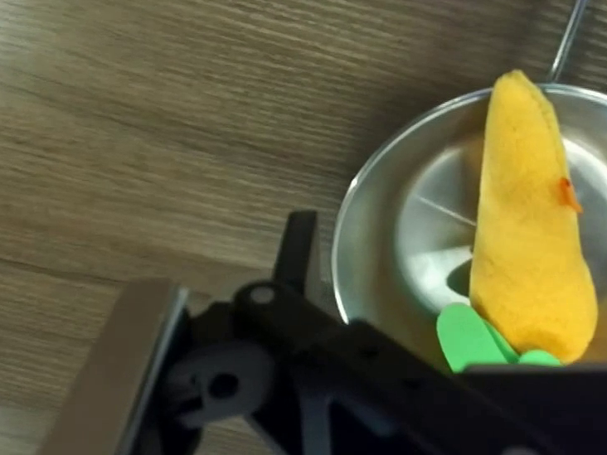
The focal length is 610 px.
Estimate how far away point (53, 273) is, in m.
0.279
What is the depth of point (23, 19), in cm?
23.7
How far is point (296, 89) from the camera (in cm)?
24.1
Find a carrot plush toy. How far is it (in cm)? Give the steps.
Position in the image: (529, 225)
Edge pixels: (496, 81), (542, 350)
Apparent span = sqrt((542 - 496)**2 + (350 - 81)**2) = 273 px
True span ~ 9.3 cm
Depth = focal length * true span / apparent span = 610 * 9.3 / 273 = 20.8 cm
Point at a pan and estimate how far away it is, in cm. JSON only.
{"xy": [381, 213], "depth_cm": 23.4}
